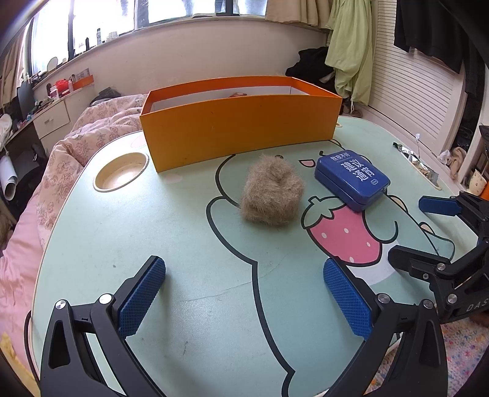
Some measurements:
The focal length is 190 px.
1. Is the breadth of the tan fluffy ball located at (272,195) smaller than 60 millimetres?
yes
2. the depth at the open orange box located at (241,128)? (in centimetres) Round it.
18 centimetres
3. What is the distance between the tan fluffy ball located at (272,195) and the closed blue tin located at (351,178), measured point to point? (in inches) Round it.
3 inches
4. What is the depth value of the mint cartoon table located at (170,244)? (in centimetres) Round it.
13 centimetres
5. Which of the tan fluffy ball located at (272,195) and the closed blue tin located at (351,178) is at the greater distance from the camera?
the closed blue tin
